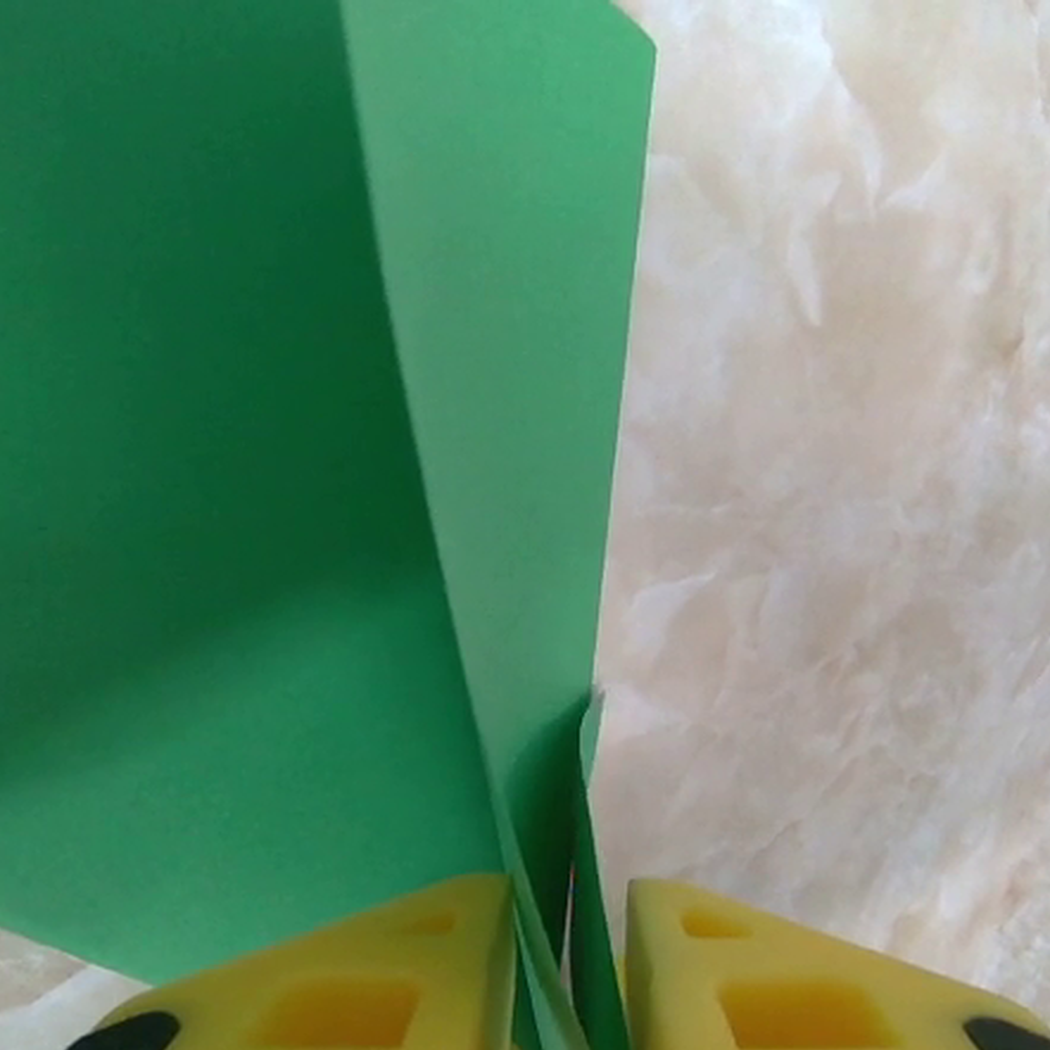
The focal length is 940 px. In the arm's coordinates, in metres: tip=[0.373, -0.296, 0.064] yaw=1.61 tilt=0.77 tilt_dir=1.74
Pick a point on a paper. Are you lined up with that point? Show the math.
Paper: pixel (233, 640)
Going straight down, the gripper lands at: (332, 742)
Gap right in the image ≈ -0.011 m
Gap up in the image ≈ 0.018 m
Image right, in the arm's axes = (cos(yaw), sin(yaw)) = (cos(1.61), sin(1.61)) = (-0.039, 0.999)
Image up, in the arm's axes = (-sin(yaw), cos(yaw)) = (-0.999, -0.039)
Move = gap right × image right + gap up × image up = -0.011 × (-0.039, 0.999) + 0.018 × (-0.999, -0.039) = (-0.018, -0.012) m
Goal = tip + move = (0.373, -0.296) + (-0.018, -0.012) = (0.355, -0.308) m
Length of the move = √((-0.018)² + (-0.012)²) = 0.022 m
Lined up (within 0.02 m)? 0.022 ≥ 0.02, so no
